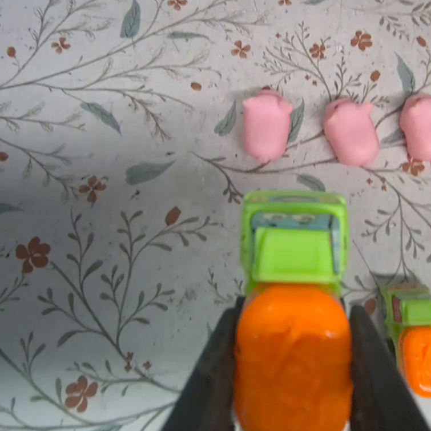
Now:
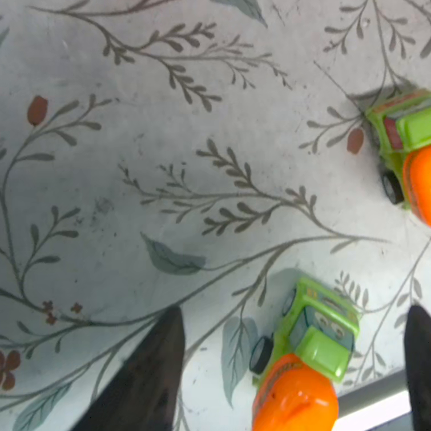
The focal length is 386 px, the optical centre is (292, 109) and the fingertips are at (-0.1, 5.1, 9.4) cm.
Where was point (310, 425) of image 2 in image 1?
out of view
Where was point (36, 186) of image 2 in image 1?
[153, 265]
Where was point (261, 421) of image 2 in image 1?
out of view
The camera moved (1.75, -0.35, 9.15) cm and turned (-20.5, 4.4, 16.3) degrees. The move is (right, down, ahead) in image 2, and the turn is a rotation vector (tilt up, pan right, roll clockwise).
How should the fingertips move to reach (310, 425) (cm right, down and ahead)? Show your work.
Same point in image 1: out of view, so can't triangulate
Depth by eye ~ 12.9 cm
Right of the camera ~ 0.6 cm
Down from the camera ~ 9.9 cm
Offset = (right, down, depth) - fingertips = (0.6, 9.9, 12.9) - (-0.1, 5.1, 9.4) = (0.7, 4.8, 3.5) cm
Between the fingers? no
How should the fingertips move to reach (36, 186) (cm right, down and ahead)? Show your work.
Same point in image 1: (153, 265)
Lens distortion: small
With the camera's turn undone = (153, 265) rotated by (20.5, -4.4, -16.3) degrees = (161, 157)
Shift in x = 161 - 36 = 125 px
Pixels from centre = 161 - 292 = -131 px
Depth = (focal length * move right - pixels from centre * move ahead) / shift = (386 * 1.75 - (-131) * 9.15) / 125 = (675.5 - (-1198.65)) / 125 = 1874.15 / 125 = 15.0 cm
Right of the camera ~ -10.0 cm
Down from the camera ~ 2.8 cm
Offset = (right, down, depth) - fingertips = (-10.0, 2.8, 15.0) - (-0.1, 5.1, 9.4) = (-9.9, -2.3, 5.6) cm
Between the fingers? no
